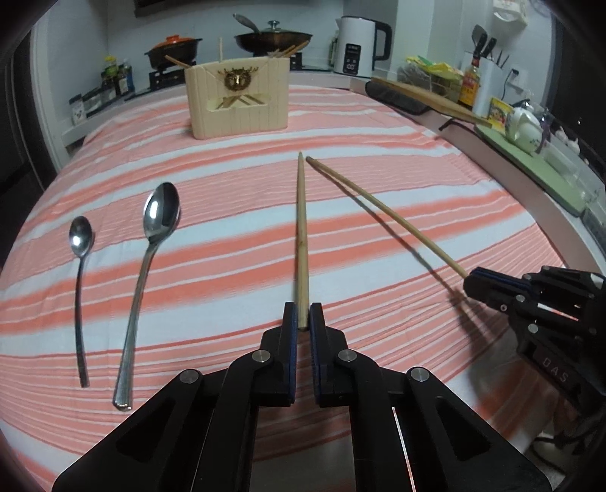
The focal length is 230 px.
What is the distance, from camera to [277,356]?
0.08 meters

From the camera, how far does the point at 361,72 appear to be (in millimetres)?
611

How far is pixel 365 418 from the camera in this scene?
48mm

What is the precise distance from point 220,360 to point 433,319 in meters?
0.14

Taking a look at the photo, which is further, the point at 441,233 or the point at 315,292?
the point at 441,233

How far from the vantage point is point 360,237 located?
0.19 meters

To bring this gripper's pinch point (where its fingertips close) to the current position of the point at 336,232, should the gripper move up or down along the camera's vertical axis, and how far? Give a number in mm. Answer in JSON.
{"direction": "up", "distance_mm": 49}

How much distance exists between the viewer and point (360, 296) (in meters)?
0.16

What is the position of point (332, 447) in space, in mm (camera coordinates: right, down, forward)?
(17, 104, 90)

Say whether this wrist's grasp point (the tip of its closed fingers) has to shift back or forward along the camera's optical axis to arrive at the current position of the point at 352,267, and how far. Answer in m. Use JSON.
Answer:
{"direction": "forward", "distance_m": 0.042}

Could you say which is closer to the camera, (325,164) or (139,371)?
(139,371)

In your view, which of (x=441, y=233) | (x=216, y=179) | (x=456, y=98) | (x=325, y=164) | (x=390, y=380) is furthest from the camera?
(x=456, y=98)

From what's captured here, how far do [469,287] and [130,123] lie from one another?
2.497 ft

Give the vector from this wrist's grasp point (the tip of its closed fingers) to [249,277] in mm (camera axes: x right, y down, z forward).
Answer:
(-36, -15, 31)

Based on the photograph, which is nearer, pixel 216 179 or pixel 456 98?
pixel 216 179

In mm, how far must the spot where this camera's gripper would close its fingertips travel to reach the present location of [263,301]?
31

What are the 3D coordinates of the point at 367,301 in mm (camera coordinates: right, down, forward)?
(46, 35, 153)

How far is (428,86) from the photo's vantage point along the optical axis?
61.7cm

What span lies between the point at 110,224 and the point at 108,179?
131 mm

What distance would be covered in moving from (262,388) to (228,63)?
1.202ft

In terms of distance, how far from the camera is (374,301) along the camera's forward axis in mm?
154

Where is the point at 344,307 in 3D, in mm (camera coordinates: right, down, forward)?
(29, 38, 150)

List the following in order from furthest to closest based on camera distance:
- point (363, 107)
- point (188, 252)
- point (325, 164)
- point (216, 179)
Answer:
1. point (363, 107)
2. point (325, 164)
3. point (216, 179)
4. point (188, 252)

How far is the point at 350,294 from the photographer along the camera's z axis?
0.16m

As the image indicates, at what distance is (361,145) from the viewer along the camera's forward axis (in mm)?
322

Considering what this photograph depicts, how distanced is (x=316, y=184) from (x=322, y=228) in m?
0.07

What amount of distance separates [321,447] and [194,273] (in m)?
0.14
